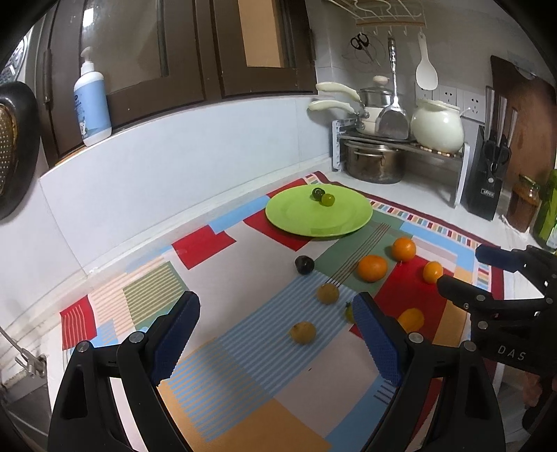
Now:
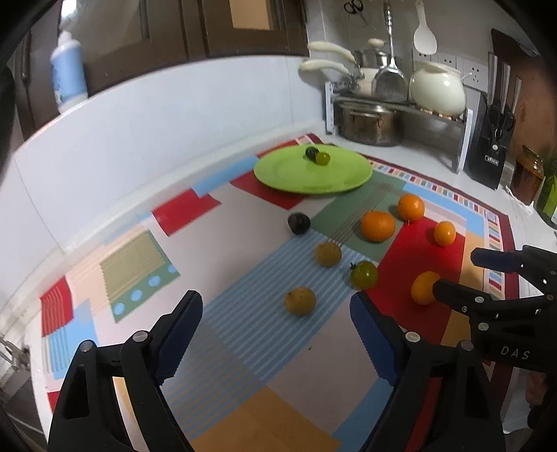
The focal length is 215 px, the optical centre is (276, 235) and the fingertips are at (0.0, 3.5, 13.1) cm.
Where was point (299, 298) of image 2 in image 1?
[302, 330]
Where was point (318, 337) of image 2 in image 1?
[317, 360]
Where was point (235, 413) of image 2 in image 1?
[247, 420]
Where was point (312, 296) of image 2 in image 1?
[313, 328]
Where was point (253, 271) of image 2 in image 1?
[264, 305]
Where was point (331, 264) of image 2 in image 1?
[330, 302]
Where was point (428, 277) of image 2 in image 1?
[413, 314]
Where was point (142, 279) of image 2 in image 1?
[164, 307]
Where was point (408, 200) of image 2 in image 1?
[401, 243]
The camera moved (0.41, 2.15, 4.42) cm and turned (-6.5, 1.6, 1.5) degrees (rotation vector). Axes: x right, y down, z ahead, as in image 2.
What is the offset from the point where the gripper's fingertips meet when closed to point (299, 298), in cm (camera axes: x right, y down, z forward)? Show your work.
Match in image 1: (302, 330)
Lens distortion: small
Corrected for the turn = (302, 330) rotated by (6.5, -1.6, -1.5) degrees = (297, 301)
Disparity in y = 301 - 298 = 3 px, too small to triangulate
Depth ≈ 17.6 cm
Right of the camera ≈ 2.0 cm
Down from the camera ≈ 5.3 cm
From the fingertips = (right, down, depth) - fingertips = (2.0, 5.3, 17.6) - (0.0, 3.5, 13.1) = (2.0, 1.8, 4.5) cm
Between the fingers? no
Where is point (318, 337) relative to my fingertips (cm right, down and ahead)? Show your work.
Match in image 1: (317, 360)
Lens distortion: too large to triangulate
Depth ≈ 16.8 cm
Right of the camera ≈ 3.6 cm
Down from the camera ≈ 8.8 cm
From the fingertips = (right, down, depth) - fingertips = (3.6, 8.8, 16.8) - (0.0, 3.5, 13.1) = (3.6, 5.3, 3.7) cm
Between the fingers? no
